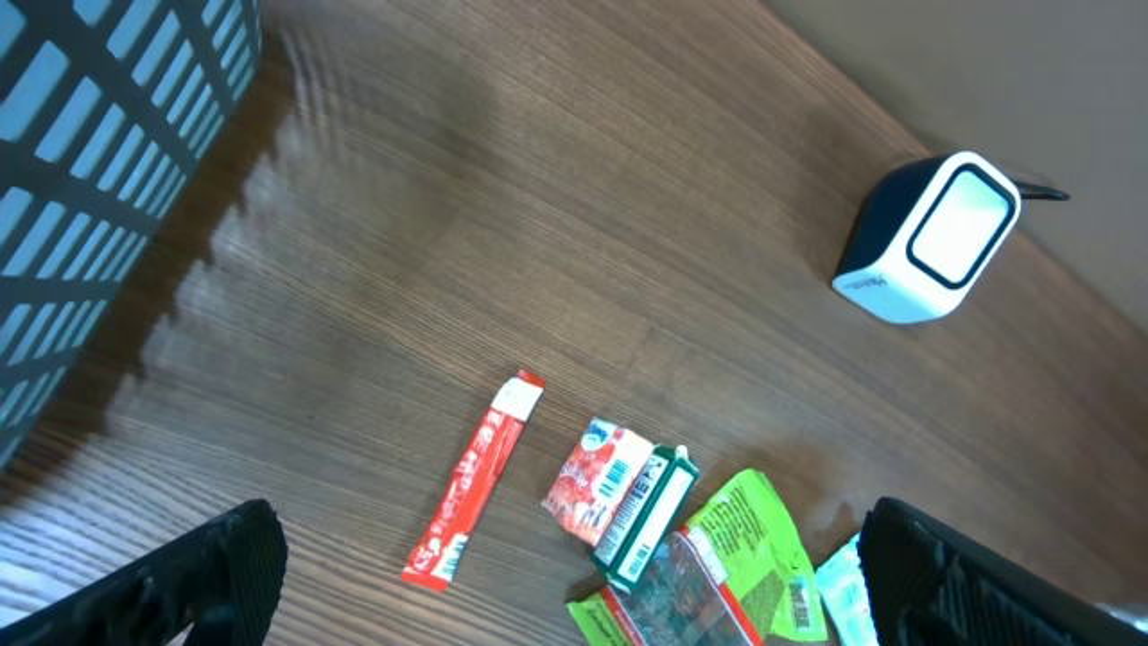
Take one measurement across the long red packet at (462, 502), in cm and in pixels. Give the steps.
True size ≈ 15.2 cm
Edge pixels: (423, 583), (528, 371)
Size in the image = √((528 − 423)² + (583 − 371)²) = 237 px
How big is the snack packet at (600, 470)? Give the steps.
True size ≈ 7.2 cm
Edge pixels: (566, 528), (625, 429)
Size in the image = √((625 − 566)² + (528 − 429)²) = 115 px
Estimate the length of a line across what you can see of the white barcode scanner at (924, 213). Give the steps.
True size ≈ 10.4 cm
Edge pixels: (887, 176), (980, 271)
Size in the image = √((980 − 887)² + (271 − 176)²) = 133 px
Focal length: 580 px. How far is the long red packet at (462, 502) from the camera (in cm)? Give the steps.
Distance from the camera = focal length × true size ÷ size in the image = 580 × 15.2 ÷ 237 = 37.2 cm
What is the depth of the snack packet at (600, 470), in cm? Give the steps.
Distance from the camera = focal length × true size ÷ size in the image = 580 × 7.2 ÷ 115 = 36.3 cm
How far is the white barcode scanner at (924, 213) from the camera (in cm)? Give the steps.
Distance from the camera = focal length × true size ÷ size in the image = 580 × 10.4 ÷ 133 = 45.4 cm
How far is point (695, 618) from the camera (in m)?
0.422
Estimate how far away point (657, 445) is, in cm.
43.5
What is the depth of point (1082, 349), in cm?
61.1
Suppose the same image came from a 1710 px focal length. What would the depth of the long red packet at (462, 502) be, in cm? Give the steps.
Distance from the camera = focal length × true size ÷ size in the image = 1710 × 15.2 ÷ 237 = 109.7 cm
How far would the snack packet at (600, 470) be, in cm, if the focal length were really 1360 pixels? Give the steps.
Distance from the camera = focal length × true size ÷ size in the image = 1360 × 7.2 ÷ 115 = 85.1 cm
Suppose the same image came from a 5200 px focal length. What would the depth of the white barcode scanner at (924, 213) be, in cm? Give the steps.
Distance from the camera = focal length × true size ÷ size in the image = 5200 × 10.4 ÷ 133 = 406.6 cm
